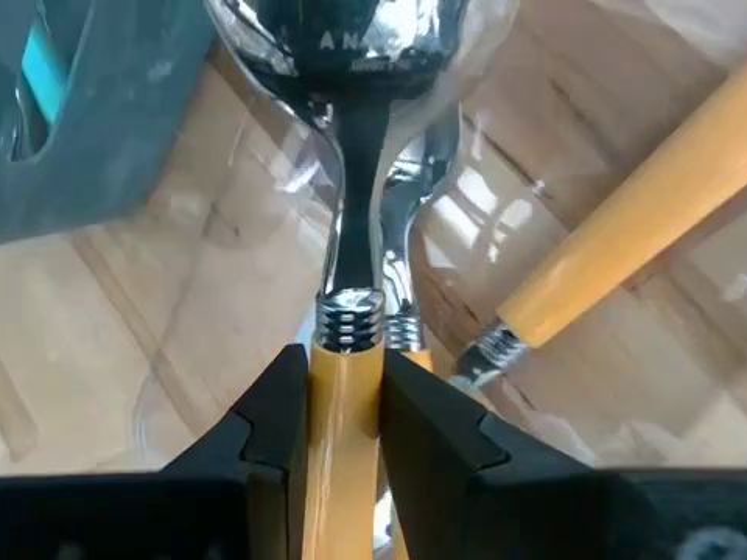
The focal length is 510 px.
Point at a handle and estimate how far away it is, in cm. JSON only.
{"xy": [733, 139], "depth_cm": 9.9}
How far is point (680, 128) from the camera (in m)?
0.10
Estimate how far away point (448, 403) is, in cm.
7.7
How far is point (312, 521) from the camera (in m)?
0.09
